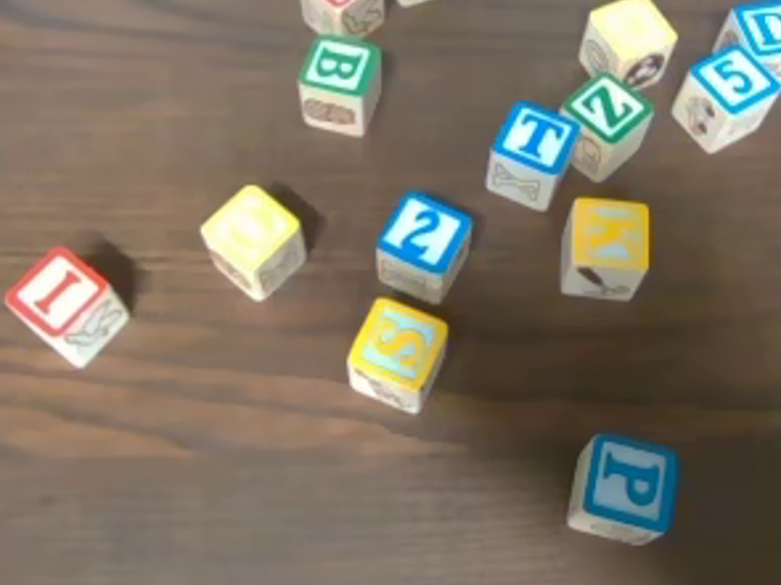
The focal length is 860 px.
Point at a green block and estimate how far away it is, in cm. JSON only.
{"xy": [342, 59], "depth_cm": 38.1}
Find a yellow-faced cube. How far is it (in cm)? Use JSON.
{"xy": [255, 239], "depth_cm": 34.2}
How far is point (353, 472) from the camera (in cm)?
33.2
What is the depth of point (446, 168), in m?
0.392
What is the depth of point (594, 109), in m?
0.368
